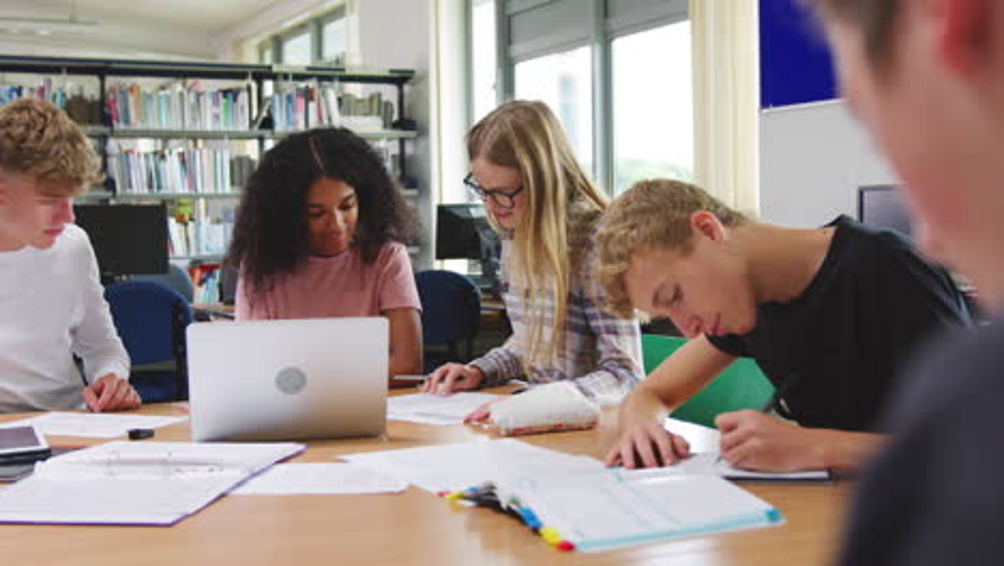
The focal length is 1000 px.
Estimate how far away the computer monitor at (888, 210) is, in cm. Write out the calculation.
Opposite edges: (857, 216), (911, 216)
Real span ≈ 20.0 cm
Span in the image = 911 − 857 = 54 px
Depth = focal length × real span ÷ span in the image = 1000 × 20.0 ÷ 54 = 370.4 cm
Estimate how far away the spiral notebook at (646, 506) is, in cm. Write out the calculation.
Opposite edges: (523, 520), (765, 501)
Real span ≈ 27.9 cm
Span in the image = √((765 − 523)² + (520 − 501)²) = 243 px
Depth = focal length × real span ÷ span in the image = 1000 × 27.9 ÷ 243 = 114.8 cm
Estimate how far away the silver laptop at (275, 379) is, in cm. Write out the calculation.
Opposite edges: (187, 380), (389, 375)
Real span ≈ 33.8 cm
Span in the image = √((389 − 187)² + (380 − 375)²) = 202 px
Depth = focal length × real span ÷ span in the image = 1000 × 33.8 ÷ 202 = 167.3 cm
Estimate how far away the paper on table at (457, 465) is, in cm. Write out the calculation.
Opposite edges: (343, 457), (603, 467)
Real span ≈ 38.7 cm
Span in the image = √((603 − 343)² + (467 − 457)²) = 260 px
Depth = focal length × real span ÷ span in the image = 1000 × 38.7 ÷ 260 = 148.8 cm
